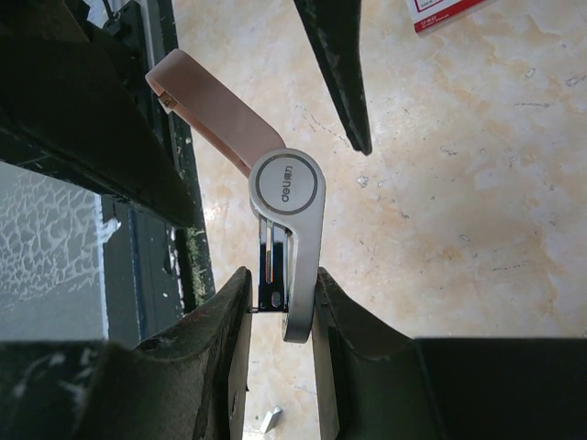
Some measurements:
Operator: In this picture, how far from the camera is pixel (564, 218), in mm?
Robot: 212mm.
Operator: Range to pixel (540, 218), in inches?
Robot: 8.6in.
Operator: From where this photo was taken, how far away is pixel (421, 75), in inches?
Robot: 10.6in.
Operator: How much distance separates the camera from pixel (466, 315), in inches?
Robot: 9.1in.
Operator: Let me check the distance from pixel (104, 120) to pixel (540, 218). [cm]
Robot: 23.8cm.
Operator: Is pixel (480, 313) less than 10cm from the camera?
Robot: No.
